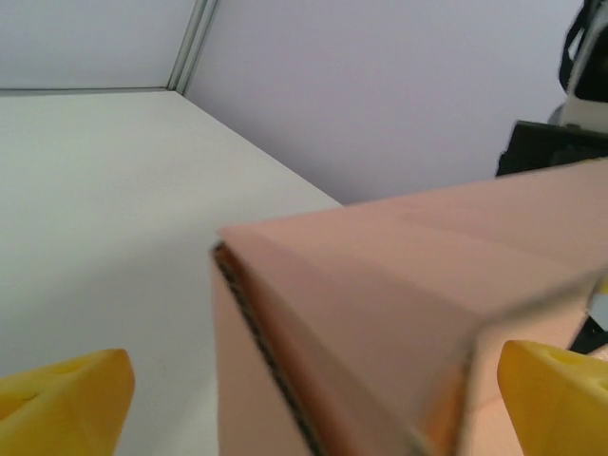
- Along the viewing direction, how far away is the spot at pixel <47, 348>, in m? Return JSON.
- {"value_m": 0.257}
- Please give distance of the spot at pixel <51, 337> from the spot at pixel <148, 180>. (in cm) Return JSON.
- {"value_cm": 25.5}
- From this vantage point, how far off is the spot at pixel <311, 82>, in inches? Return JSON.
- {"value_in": 28.4}
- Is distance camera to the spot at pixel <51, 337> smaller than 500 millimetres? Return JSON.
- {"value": true}
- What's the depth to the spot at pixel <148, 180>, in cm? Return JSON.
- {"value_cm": 47.7}
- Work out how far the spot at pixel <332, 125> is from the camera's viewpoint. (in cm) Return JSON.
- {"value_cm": 73.2}
